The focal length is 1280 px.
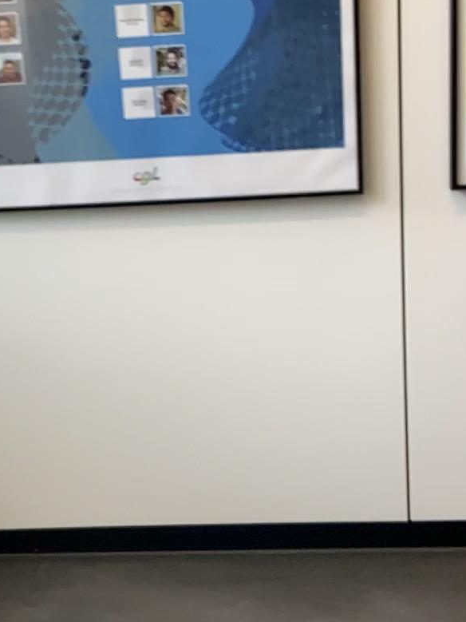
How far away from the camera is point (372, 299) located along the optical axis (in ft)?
8.93

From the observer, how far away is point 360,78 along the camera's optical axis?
254cm

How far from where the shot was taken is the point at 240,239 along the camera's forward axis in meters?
2.69

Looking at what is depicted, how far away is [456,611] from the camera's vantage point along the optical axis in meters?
2.72

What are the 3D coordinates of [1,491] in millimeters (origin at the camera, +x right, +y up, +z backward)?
(-526, -408, -2916)

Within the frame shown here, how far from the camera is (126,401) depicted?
111 inches

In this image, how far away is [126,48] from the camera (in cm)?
251

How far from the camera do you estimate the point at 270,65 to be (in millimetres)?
2527

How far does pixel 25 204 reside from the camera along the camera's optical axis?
2.66m

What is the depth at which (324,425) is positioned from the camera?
112 inches
